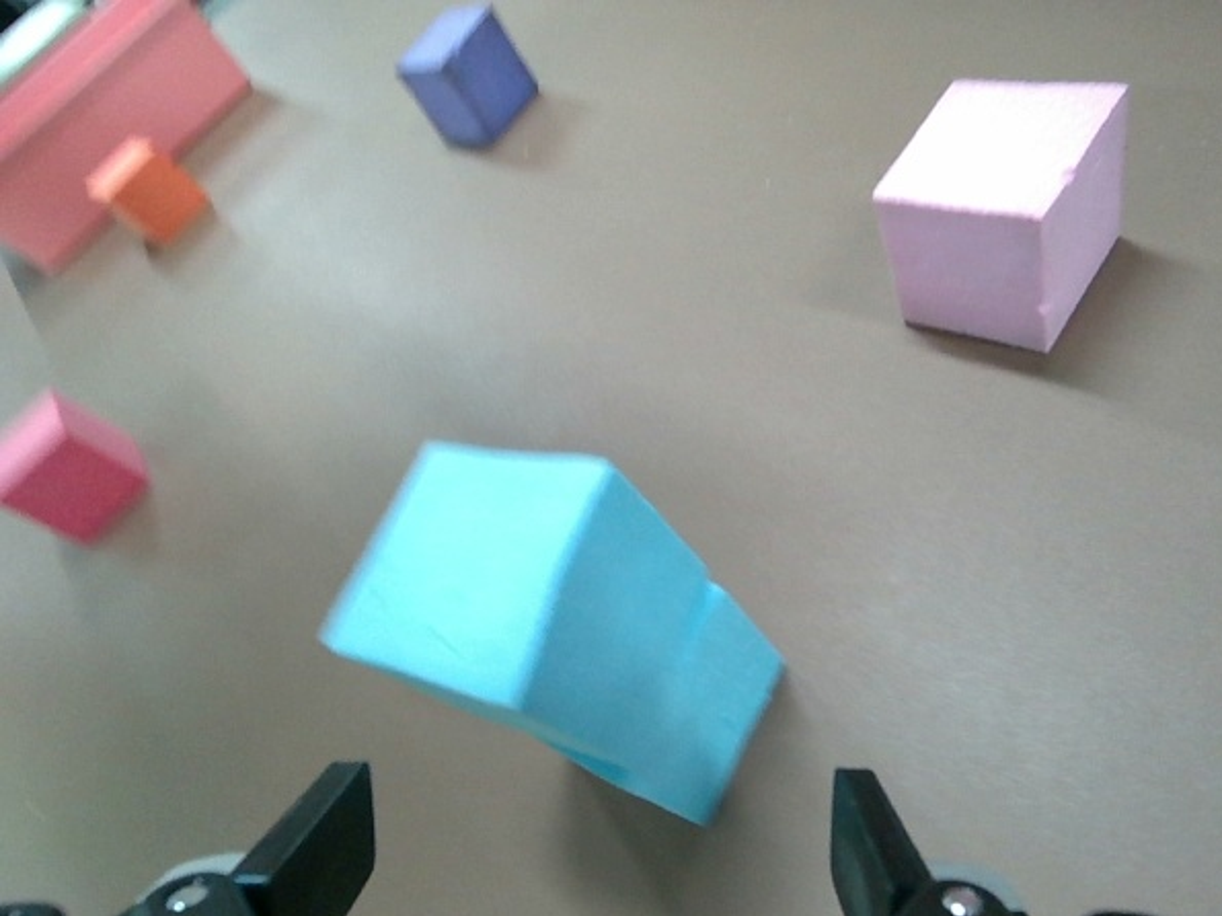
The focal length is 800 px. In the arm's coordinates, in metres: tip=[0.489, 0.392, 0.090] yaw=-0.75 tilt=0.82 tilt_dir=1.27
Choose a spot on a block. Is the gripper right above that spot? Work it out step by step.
Block: pixel (1001, 196)
Where the gripper would land: (767, 863)
Gap right in the image ≈ 0.117 m
Gap up in the image ≈ 0.178 m
Image right, in the arm's axes = (cos(yaw), sin(yaw)) = (cos(-0.75), sin(-0.75)) = (0.732, -0.682)
Image up, in the arm's axes = (-sin(yaw), cos(yaw)) = (0.682, 0.732)
Move = gap right × image right + gap up × image up = 0.117 × (0.732, -0.682) + 0.178 × (0.682, 0.732) = (0.207, 0.051) m
New position = tip + move = (0.489, 0.392) + (0.207, 0.051) = (0.696, 0.443) m
Length of the move = √(0.207² + 0.051²) = 0.213 m
Lined up (within 0.02 m)? 0.213 ≥ 0.02, so no
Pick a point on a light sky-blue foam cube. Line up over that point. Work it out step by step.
Light sky-blue foam cube: pixel (522, 586)
Where the gripper would land: (767, 863)
Gap right in the image ≈ -0.008 m
Gap up in the image ≈ 0.036 m
Image right, in the arm's axes = (cos(yaw), sin(yaw)) = (cos(-0.75), sin(-0.75)) = (0.732, -0.682)
Image up, in the arm's axes = (-sin(yaw), cos(yaw)) = (0.682, 0.732)
Move = gap right × image right + gap up × image up = -0.008 × (0.732, -0.682) + 0.036 × (0.682, 0.732) = (0.019, 0.032) m
New position = tip + move = (0.489, 0.392) + (0.019, 0.032) = (0.508, 0.424) m
Length of the move = √(0.019² + 0.032²) = 0.037 m
Lined up before the move (within 0.02 m)? 0.037 ≥ 0.02, so no
